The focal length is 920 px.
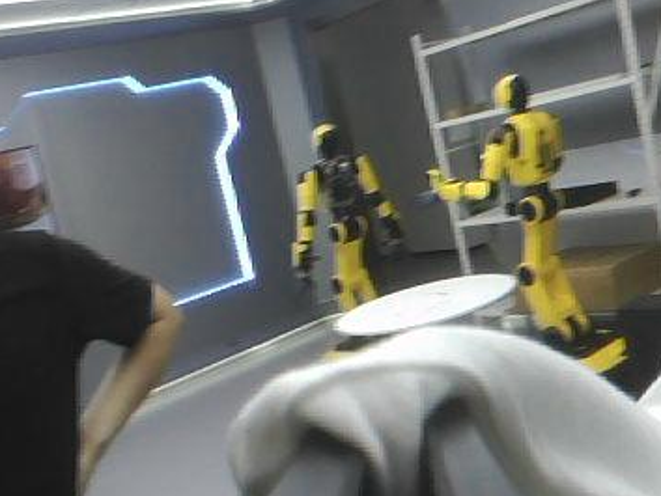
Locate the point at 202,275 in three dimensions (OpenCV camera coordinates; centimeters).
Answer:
(-65.6, 13.8, 482.2)

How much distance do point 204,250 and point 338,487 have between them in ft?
15.721

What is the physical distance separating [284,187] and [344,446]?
16.569ft

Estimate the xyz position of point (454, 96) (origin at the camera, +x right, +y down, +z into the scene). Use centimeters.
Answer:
(65.5, -80.5, 481.2)

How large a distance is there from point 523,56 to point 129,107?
196.8 cm

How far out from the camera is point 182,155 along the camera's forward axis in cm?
478.4

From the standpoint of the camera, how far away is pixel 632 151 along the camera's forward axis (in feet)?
14.058

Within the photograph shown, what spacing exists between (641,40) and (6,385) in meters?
3.637

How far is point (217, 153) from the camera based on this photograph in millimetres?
4893

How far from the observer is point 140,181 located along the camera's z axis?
4.651 metres

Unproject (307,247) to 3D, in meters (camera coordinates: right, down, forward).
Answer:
(-0.112, -0.005, 4.476)

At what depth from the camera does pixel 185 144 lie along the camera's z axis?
4801 mm

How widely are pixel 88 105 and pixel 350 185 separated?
132.2cm

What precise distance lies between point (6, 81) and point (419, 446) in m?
4.488

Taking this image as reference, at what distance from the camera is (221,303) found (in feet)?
16.020

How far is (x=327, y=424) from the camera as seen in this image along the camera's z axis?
0.105m

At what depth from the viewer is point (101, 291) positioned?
1.097 metres

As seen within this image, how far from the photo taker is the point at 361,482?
0.095 metres
